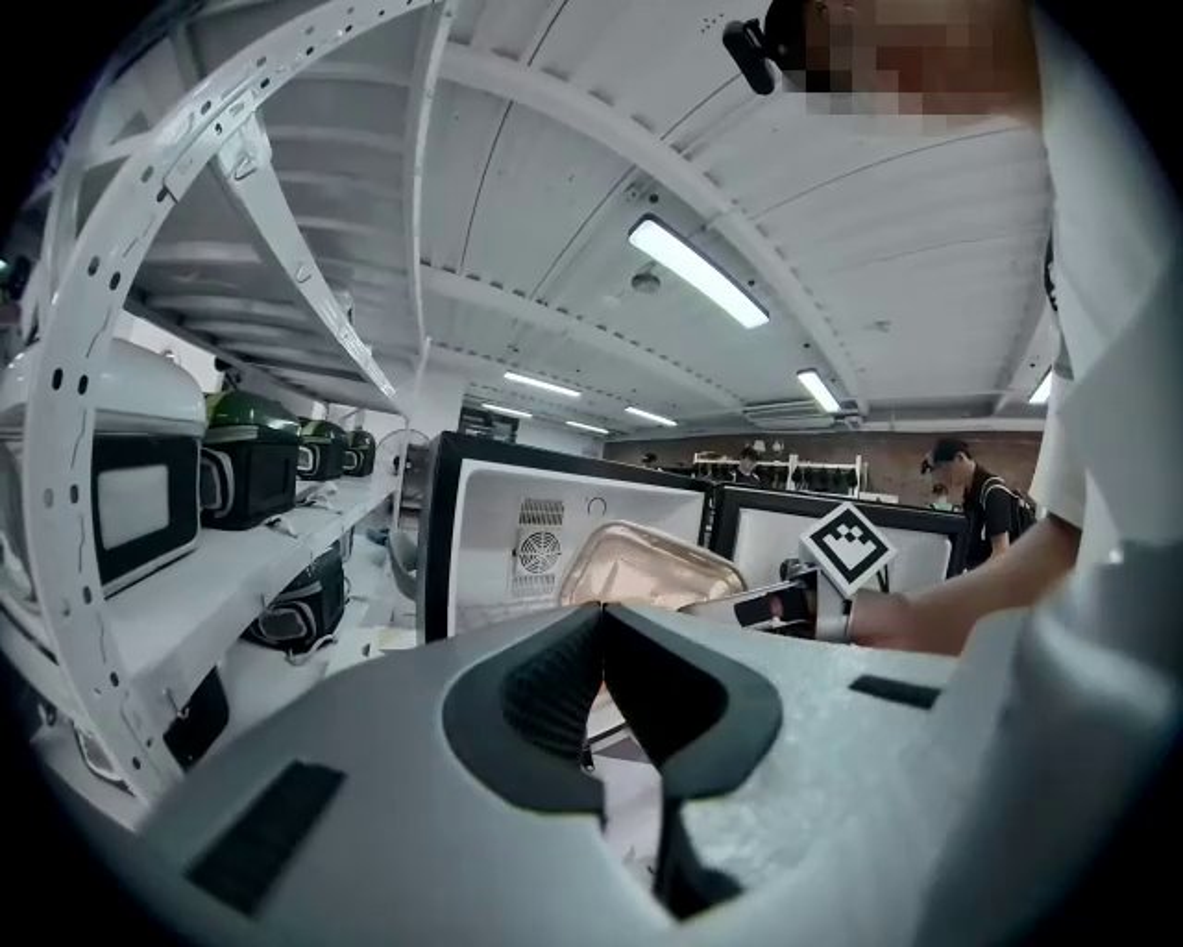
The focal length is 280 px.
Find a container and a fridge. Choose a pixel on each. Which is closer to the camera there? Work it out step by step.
Container: at (646, 561), depth ~ 26.0 cm
Fridge: at (527, 539), depth ~ 49.4 cm
Comparison: 26.0 < 49.4
Answer: container
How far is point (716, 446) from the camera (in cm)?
431.6
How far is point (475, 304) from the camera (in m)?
2.384
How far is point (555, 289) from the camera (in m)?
2.339
